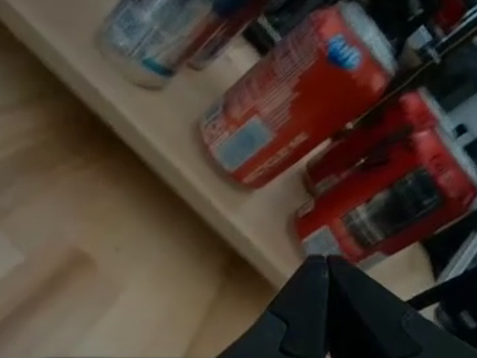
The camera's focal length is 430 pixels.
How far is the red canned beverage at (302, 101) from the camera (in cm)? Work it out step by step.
Actual size: about 6.0 cm
Edge pixels: (265, 58), (330, 134)
Apparent size = sqrt((330 - 265)^2 + (134 - 58)^2) = 100 px
Distance = focal length * actual size / apparent size = 430 * 6.0 / 100 = 25.8 cm
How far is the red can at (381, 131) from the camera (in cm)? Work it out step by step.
Actual size: about 12.2 cm
Edge pixels: (303, 178), (428, 104)
Apparent size = sqrt((428 - 303)^2 + (178 - 104)^2) = 145 px
Distance = focal length * actual size / apparent size = 430 * 12.2 / 145 = 36.2 cm
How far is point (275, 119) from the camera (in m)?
0.25
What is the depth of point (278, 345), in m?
0.06
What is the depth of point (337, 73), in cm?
23.2
